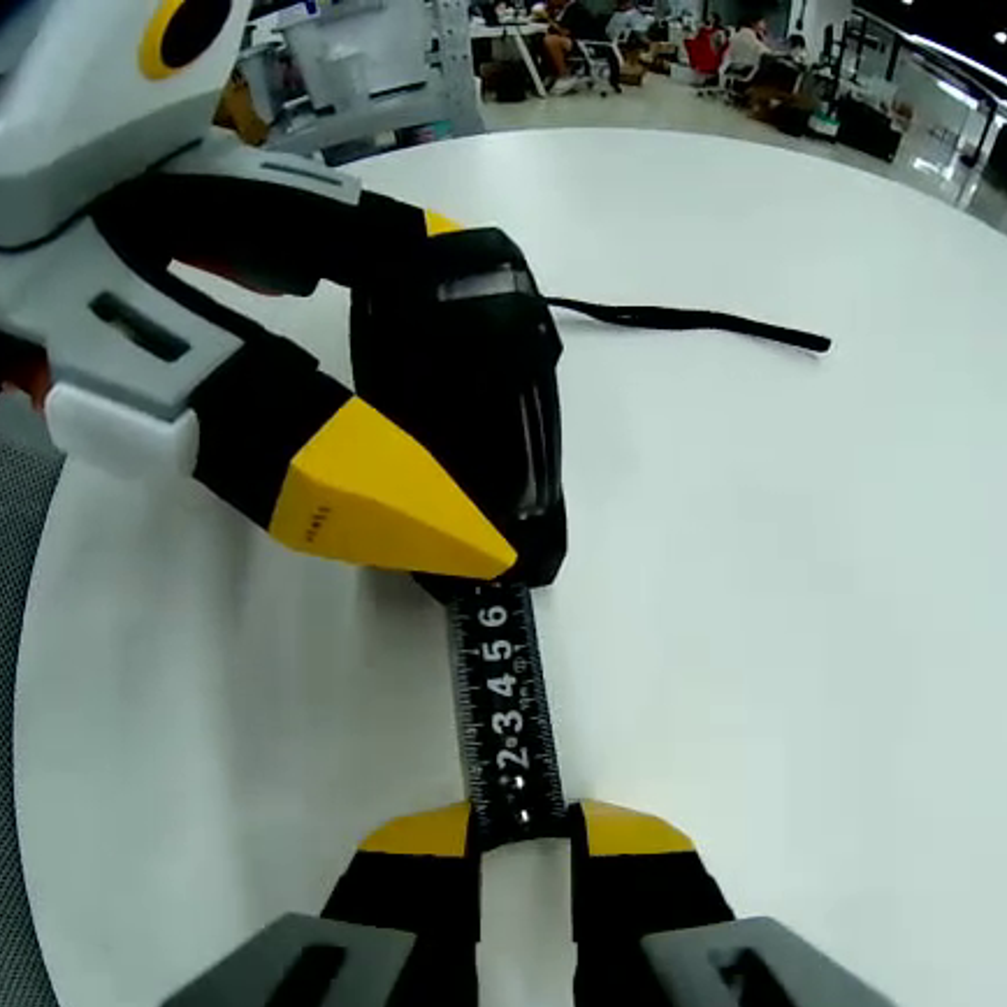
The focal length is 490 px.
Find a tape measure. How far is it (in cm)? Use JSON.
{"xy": [511, 771], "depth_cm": 11.2}
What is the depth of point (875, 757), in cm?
12.1
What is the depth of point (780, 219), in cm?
25.0
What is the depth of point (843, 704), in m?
0.13
